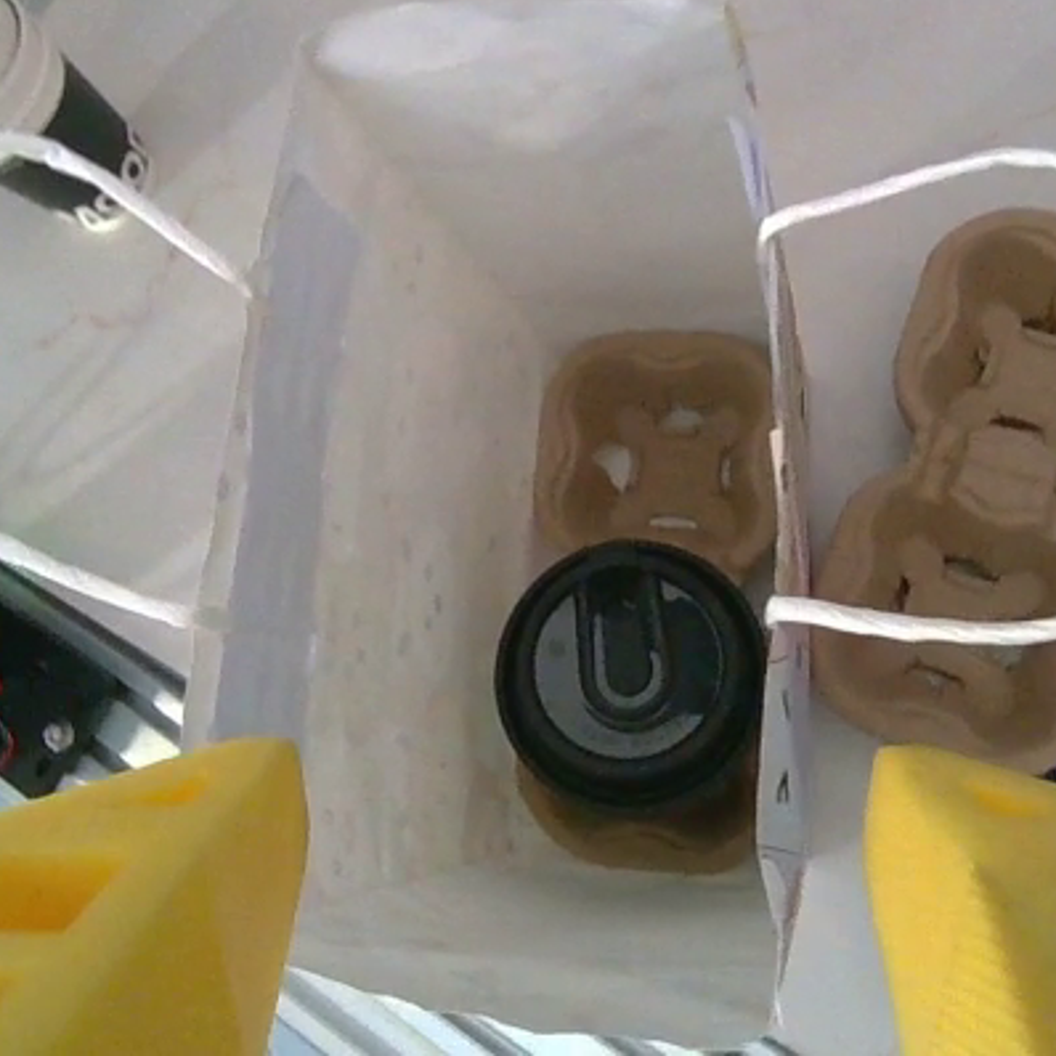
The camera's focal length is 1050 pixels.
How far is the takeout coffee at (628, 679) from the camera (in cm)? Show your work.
Physical size ≈ 8.6 cm
Endpoints: (606, 814), (652, 542)
Apparent size = sqrt((652 - 606)^2 + (814 - 542)^2) = 276 px
Depth = focal length * physical size / apparent size = 1050 * 8.6 / 276 = 32.7 cm
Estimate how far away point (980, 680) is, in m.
0.407
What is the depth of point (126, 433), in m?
0.569
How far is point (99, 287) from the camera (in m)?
0.604
